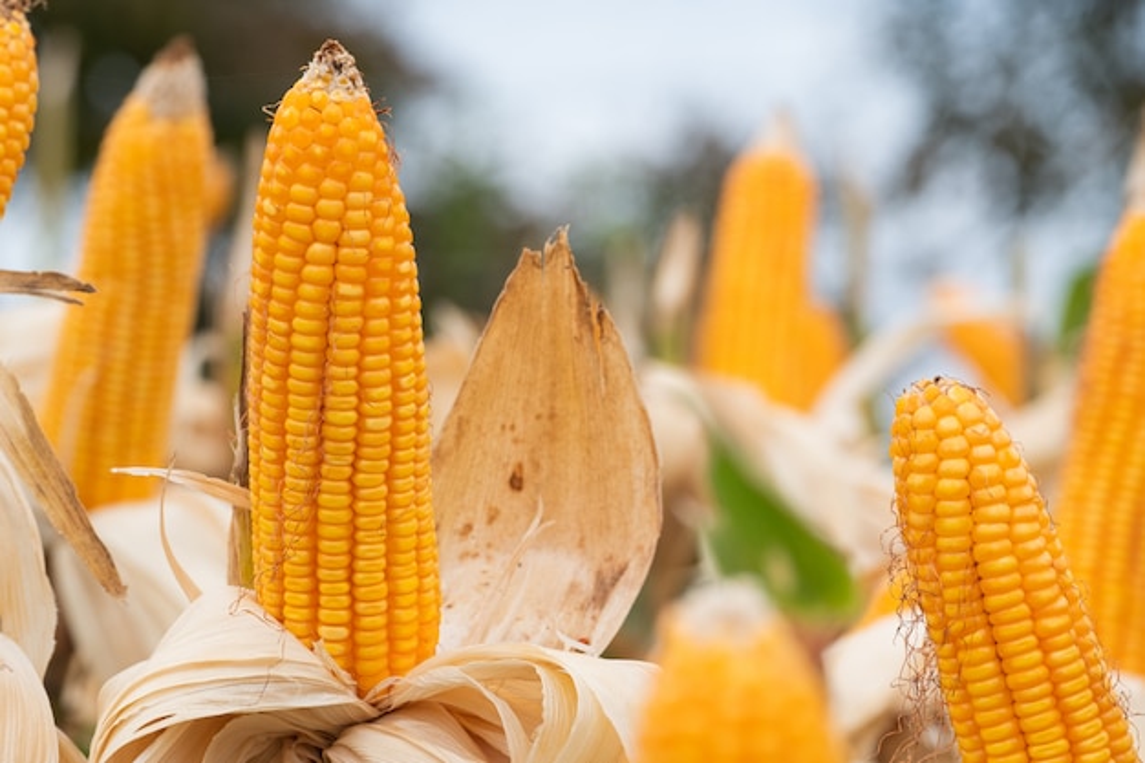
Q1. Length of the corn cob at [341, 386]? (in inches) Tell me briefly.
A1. Around 6.5 inches, longest side.

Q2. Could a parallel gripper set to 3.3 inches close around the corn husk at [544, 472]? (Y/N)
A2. Y

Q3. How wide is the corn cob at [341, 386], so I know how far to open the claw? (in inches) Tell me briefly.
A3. Best guess: 1.8 inches.

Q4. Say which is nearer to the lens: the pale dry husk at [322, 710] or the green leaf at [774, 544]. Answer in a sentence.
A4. The nearer one is the pale dry husk.

